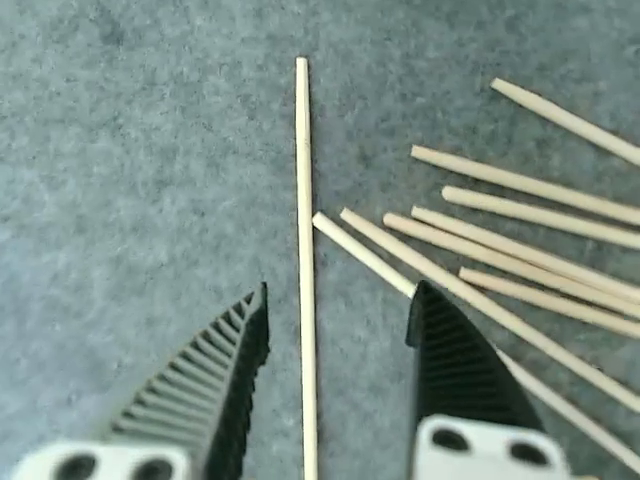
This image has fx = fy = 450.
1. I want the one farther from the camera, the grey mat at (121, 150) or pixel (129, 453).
grey mat at (121, 150)
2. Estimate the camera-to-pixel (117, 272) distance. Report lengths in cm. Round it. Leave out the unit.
21
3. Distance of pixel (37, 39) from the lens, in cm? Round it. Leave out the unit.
21
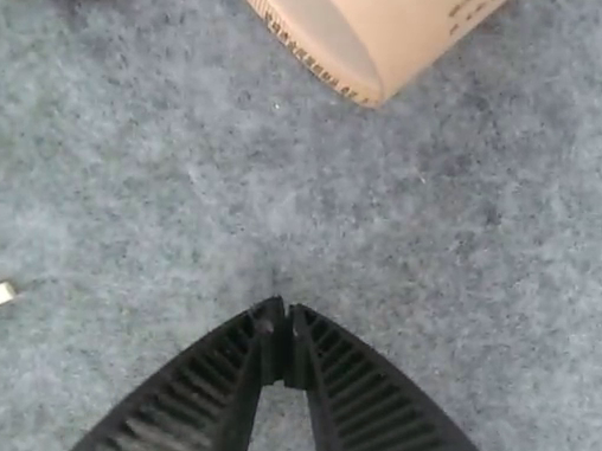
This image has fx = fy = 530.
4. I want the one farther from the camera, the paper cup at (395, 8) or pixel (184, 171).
pixel (184, 171)
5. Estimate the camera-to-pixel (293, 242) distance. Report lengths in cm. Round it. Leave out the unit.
14
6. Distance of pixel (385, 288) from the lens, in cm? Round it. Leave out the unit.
14
